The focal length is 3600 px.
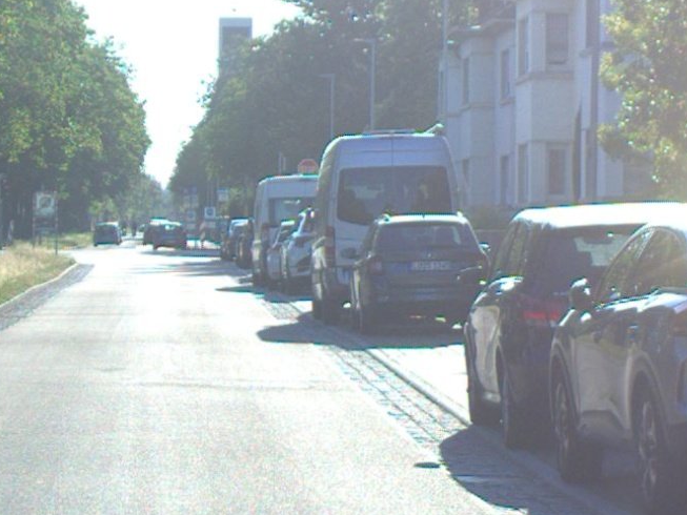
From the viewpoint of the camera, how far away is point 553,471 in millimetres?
22507

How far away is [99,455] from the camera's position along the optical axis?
23.0 metres

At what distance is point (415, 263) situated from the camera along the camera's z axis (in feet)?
145

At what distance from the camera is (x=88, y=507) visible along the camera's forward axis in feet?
61.4

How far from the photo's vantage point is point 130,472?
21373 mm

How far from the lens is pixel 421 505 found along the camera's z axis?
19141 mm

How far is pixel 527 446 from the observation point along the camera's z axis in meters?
24.6

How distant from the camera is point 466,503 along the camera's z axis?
19.5m
